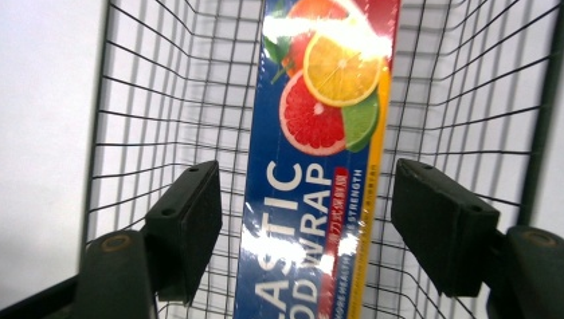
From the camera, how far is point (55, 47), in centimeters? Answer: 20.5
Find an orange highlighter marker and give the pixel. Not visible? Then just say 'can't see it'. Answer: can't see it
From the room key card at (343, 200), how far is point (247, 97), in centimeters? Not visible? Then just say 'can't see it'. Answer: can't see it
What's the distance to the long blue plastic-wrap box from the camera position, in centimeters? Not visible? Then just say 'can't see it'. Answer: 11.1
